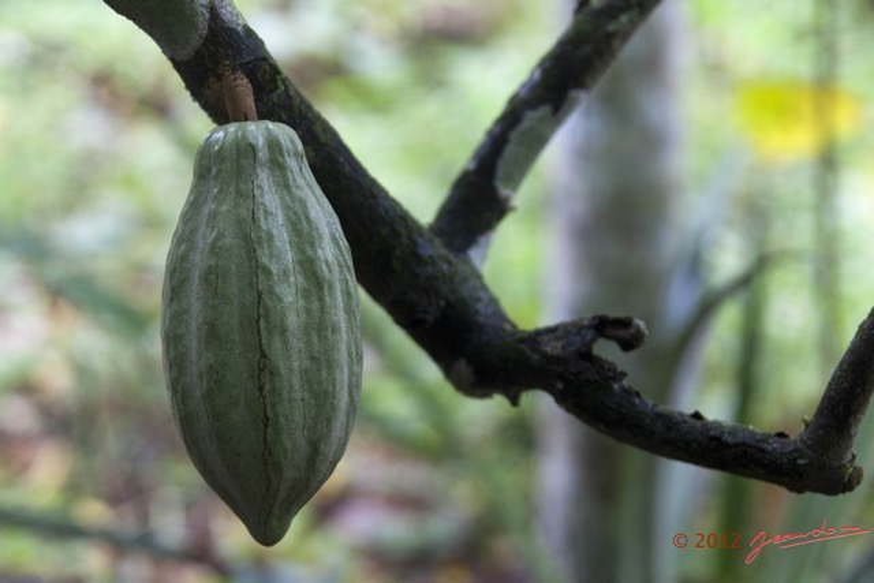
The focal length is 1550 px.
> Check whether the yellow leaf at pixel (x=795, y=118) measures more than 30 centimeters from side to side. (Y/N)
N
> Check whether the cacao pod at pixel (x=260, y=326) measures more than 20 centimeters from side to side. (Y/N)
N
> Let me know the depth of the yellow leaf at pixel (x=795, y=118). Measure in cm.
209.6 centimeters
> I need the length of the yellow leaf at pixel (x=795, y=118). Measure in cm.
15.9 centimeters
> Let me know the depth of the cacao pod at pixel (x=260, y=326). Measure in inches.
27.2 inches
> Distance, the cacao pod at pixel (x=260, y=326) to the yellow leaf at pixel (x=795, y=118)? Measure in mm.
1533 millimeters
